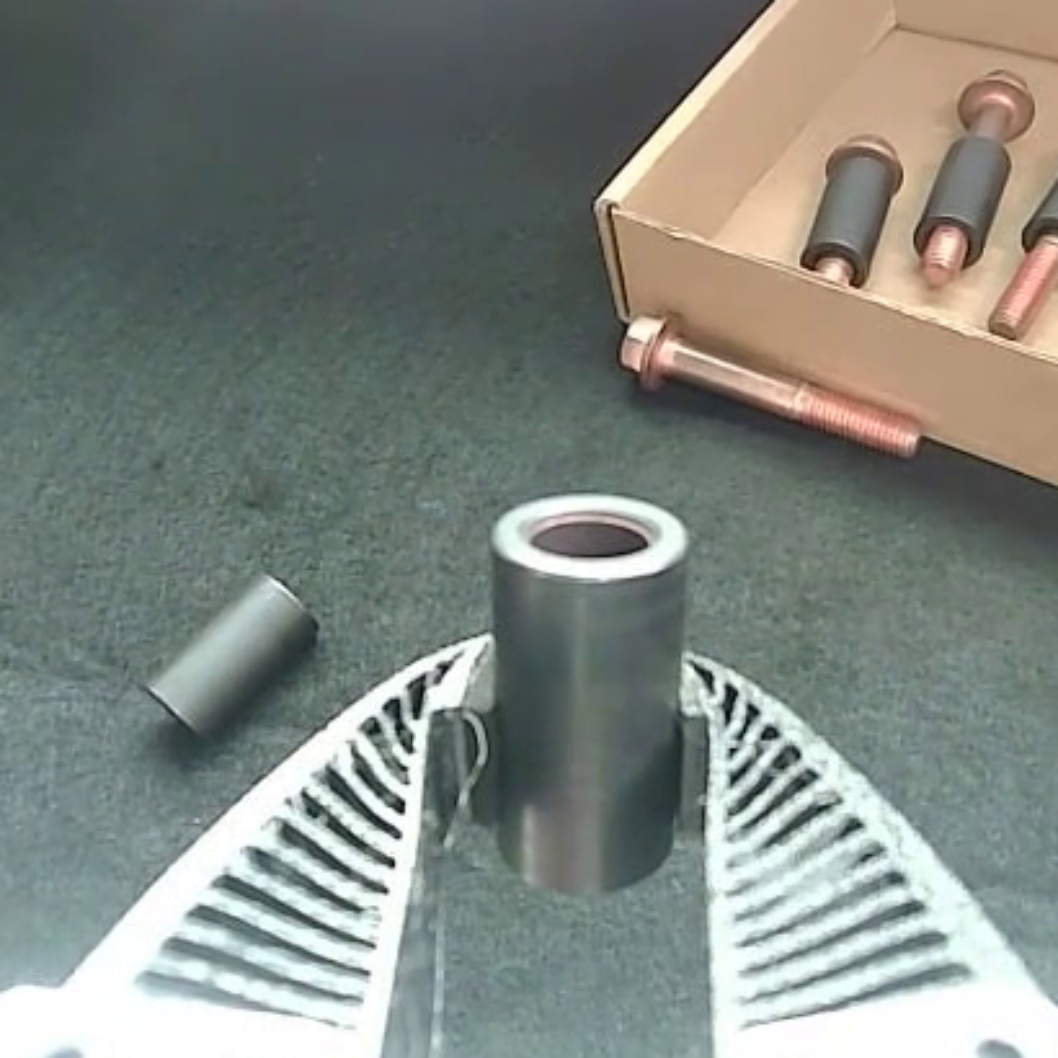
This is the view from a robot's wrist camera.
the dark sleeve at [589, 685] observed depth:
10.7 cm
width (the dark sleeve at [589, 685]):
1.8 cm
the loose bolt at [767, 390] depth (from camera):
29.7 cm
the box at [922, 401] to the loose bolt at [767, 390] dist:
3.9 cm
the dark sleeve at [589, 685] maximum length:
3.9 cm
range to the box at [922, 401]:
27.9 cm
